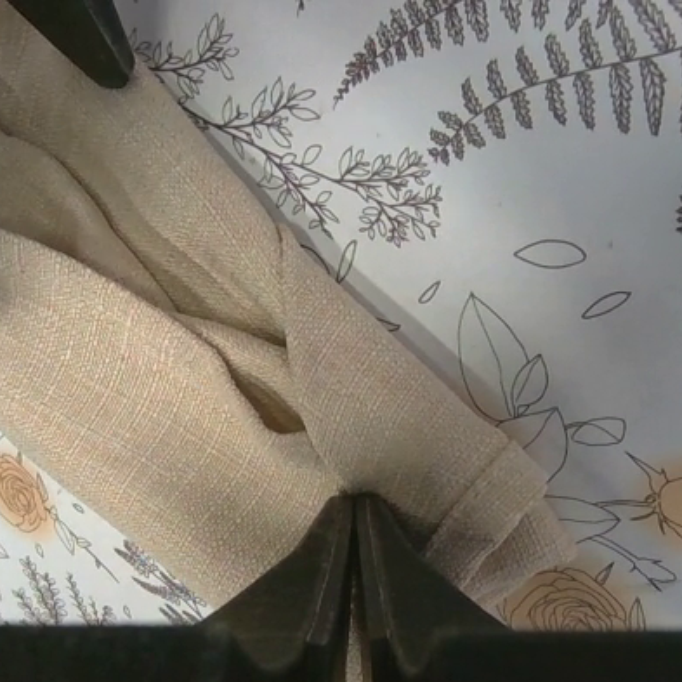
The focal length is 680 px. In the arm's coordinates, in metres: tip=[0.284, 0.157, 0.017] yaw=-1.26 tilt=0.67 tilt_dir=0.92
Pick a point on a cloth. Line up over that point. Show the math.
Cloth: pixel (151, 337)
Going straight down, the gripper lands at: (373, 495)
Offset right in the image ≈ -0.041 m
Offset up in the image ≈ 0.037 m
Image right, in the arm's axes = (cos(yaw), sin(yaw)) = (cos(-1.26), sin(-1.26)) = (0.306, -0.952)
Image up, in the arm's axes = (-sin(yaw), cos(yaw)) = (0.952, 0.306)
Move = offset right × image right + offset up × image up = -0.041 × (0.306, -0.952) + 0.037 × (0.952, 0.306) = (0.023, 0.050) m
New position = tip + move = (0.284, 0.157) + (0.023, 0.050) = (0.307, 0.207) m
Distance to move = √(0.023² + 0.050²) = 0.055 m
Already lined up (within 0.02 m)? 0.055 ≥ 0.02, so no
